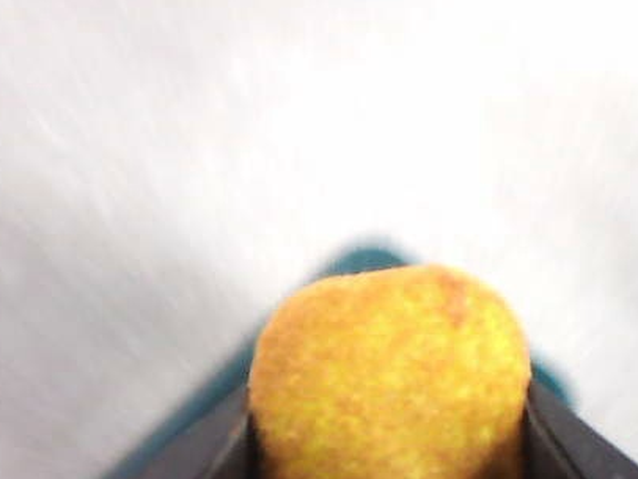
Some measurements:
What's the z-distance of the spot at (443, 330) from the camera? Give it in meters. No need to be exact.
0.11 m.

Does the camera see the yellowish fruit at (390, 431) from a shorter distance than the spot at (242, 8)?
Yes.

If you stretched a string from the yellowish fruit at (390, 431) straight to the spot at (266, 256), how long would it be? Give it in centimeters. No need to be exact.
34 cm.

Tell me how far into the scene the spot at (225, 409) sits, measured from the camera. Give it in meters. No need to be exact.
0.11 m.

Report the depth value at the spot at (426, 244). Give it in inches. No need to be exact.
17 in.

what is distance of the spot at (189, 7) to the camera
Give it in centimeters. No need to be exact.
54 cm.

